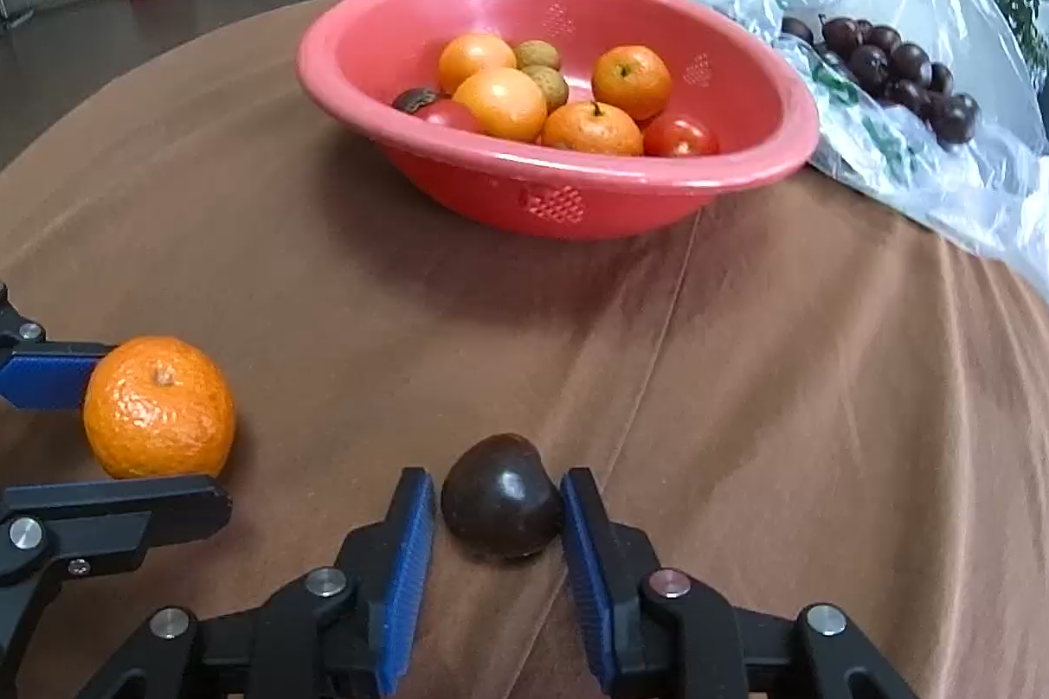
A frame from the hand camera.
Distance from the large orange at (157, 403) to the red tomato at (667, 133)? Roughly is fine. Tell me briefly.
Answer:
Best guess: 188 millimetres.
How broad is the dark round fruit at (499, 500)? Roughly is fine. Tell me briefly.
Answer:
My estimate is 25 millimetres.
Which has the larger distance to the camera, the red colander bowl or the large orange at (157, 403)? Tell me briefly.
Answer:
The red colander bowl, it's more distant.
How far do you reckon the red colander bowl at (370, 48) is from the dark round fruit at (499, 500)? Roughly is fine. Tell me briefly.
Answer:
It's about 182 millimetres.
